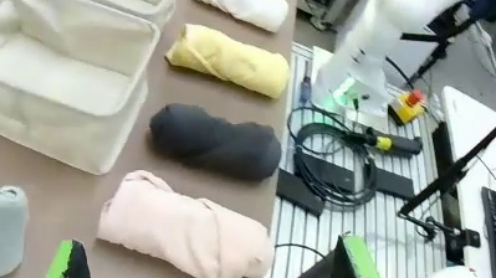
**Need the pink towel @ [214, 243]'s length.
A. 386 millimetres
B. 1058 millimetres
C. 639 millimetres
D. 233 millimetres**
D. 233 millimetres

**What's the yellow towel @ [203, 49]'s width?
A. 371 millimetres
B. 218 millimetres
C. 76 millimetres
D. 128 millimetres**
C. 76 millimetres

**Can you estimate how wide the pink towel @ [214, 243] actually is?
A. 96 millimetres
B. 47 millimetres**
A. 96 millimetres

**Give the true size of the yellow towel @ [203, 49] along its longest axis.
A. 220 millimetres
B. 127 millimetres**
A. 220 millimetres

